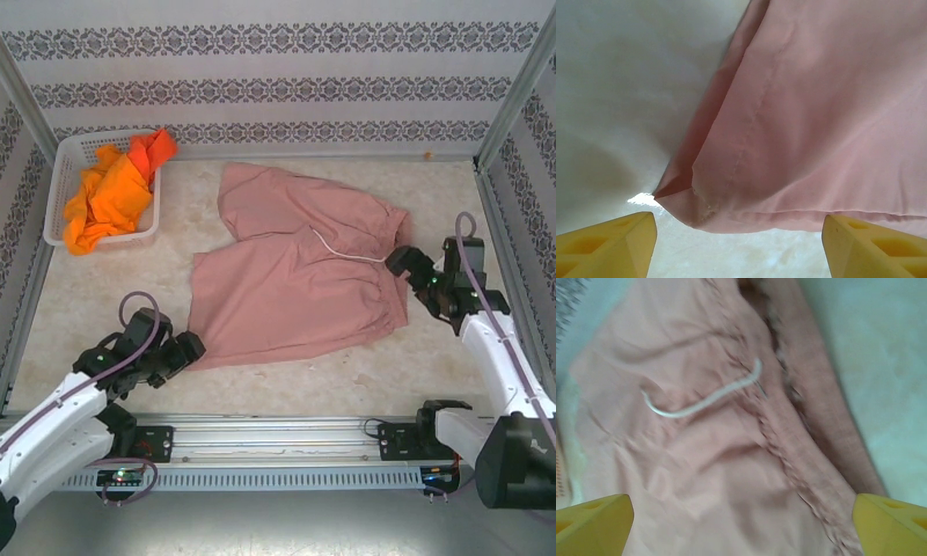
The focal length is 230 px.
- Say whether the arm needs to shift left or right to align with the waistband seen at (788, 446).
= right
- Give the depth of the waistband seen at (788, 446) relative to the camera. (Unit: inches) No need to be exact. Digits only.
= 8
